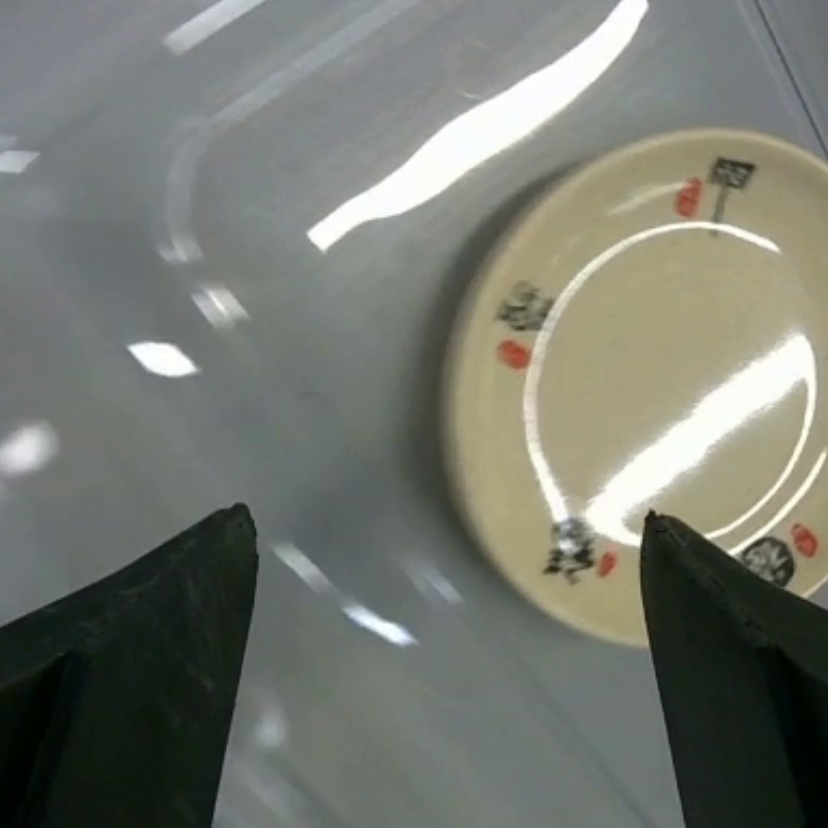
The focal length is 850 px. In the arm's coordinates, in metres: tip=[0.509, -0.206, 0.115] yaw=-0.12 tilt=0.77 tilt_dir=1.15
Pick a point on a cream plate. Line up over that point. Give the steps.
Cream plate: pixel (691, 341)
Where the gripper would land: (374, 447)
Gap right in the picture ≈ 0.093 m
Gap up in the picture ≈ 0.028 m
Picture right, in the arm's axes = (cos(yaw), sin(yaw)) = (cos(-0.12), sin(-0.12)) = (0.993, -0.120)
Picture up, in the arm's axes = (-sin(yaw), cos(yaw)) = (0.120, 0.993)
Move = gap right × picture right + gap up × picture up = 0.093 × (0.993, -0.120) + 0.028 × (0.120, 0.993) = (0.096, 0.017) m
Target = tip + move = (0.509, -0.206) + (0.096, 0.017) = (0.605, -0.189) m
Length of the move = √(0.096² + 0.017²) = 0.097 m
Lined up already (within 0.02 m)? 0.097 ≥ 0.02, so no
